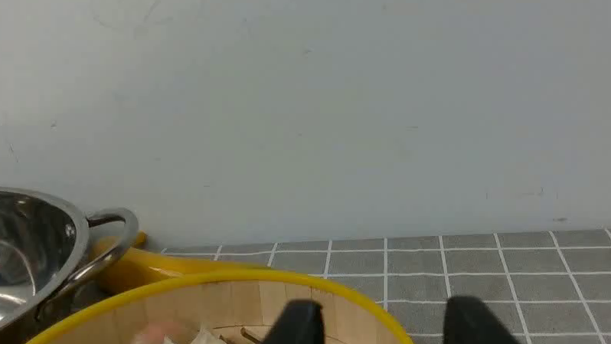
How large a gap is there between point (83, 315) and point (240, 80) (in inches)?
8.74

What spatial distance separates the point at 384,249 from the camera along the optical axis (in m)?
0.576

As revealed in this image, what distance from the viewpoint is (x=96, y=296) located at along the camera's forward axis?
0.542m

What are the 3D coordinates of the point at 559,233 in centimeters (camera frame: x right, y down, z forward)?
(21.4, 5.2, 57.4)

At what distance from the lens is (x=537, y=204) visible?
57.2 centimetres

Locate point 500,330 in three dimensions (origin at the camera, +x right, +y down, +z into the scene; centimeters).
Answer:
(2.8, 2.3, 10.0)

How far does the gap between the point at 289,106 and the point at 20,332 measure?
255mm

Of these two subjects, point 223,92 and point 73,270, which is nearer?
point 73,270

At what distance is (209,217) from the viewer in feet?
1.995

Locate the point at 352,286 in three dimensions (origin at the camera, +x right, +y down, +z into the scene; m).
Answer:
(0.036, 0.087, 0.525)

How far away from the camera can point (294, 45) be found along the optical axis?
1.753ft

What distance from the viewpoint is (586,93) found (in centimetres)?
52.6

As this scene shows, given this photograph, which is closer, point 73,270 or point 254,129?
point 73,270

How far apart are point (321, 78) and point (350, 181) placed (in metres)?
0.093

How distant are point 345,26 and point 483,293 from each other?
0.734ft

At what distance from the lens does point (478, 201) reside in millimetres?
576

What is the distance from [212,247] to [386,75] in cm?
21.7

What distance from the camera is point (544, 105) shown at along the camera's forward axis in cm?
53.4

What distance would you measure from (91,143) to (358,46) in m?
0.235

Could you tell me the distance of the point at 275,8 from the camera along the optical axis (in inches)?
20.61
